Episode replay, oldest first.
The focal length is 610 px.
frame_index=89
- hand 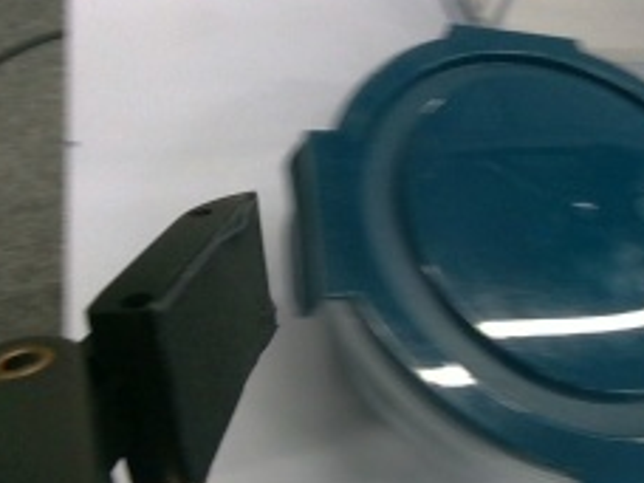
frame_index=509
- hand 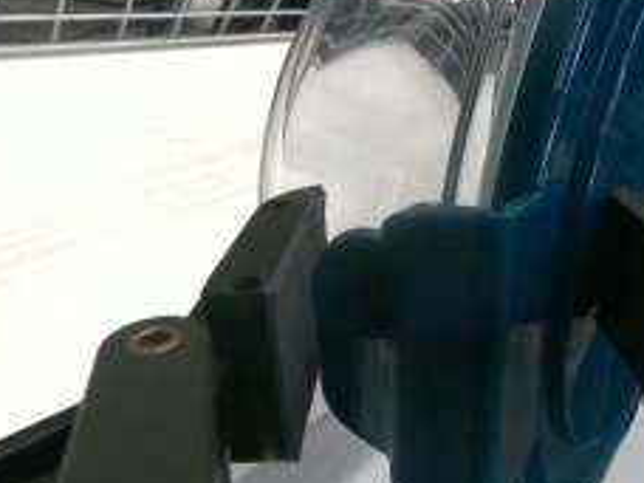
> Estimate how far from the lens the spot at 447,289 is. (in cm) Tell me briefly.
Looks like 9.1cm.
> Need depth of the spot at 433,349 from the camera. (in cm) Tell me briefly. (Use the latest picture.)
Looks like 9.4cm.
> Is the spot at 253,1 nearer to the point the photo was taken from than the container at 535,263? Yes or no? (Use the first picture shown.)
No
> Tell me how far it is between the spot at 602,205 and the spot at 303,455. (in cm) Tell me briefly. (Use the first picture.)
Straight line: 11.5cm.
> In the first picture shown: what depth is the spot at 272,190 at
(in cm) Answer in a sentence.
The camera is 23.0cm from the spot at 272,190.
